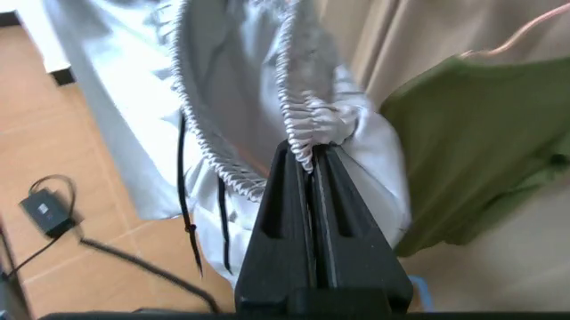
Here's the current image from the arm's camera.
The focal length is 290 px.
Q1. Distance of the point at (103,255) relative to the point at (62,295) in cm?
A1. 16.1 cm

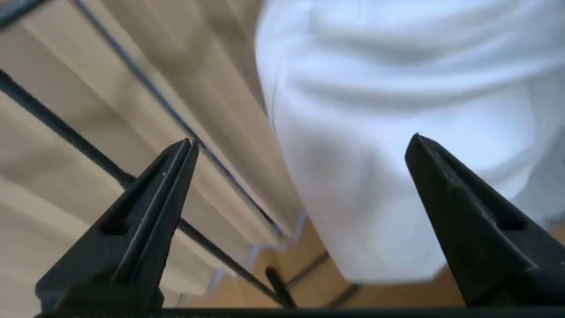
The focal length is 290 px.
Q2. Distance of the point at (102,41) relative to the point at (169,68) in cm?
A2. 14.9 cm

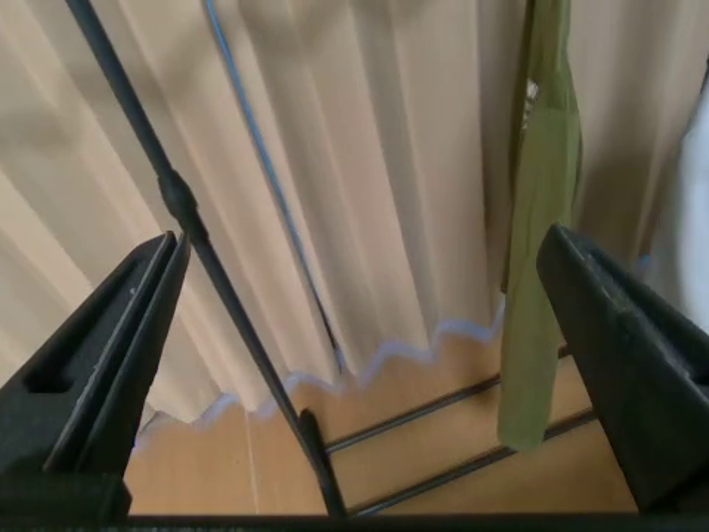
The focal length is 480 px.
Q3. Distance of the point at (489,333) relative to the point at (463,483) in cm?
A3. 40.5 cm

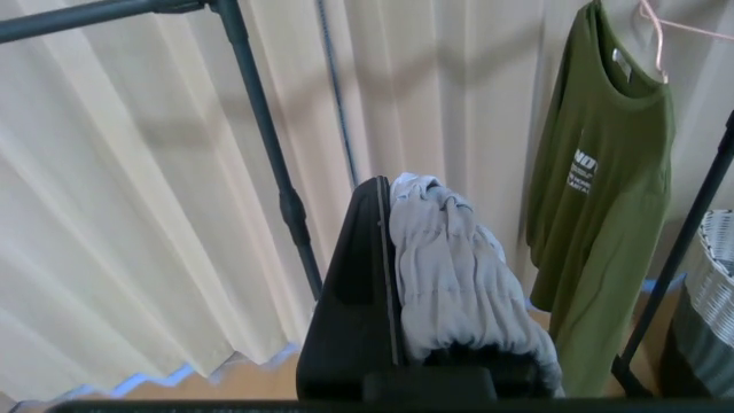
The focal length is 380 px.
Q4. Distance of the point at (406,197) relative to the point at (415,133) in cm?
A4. 75.2 cm

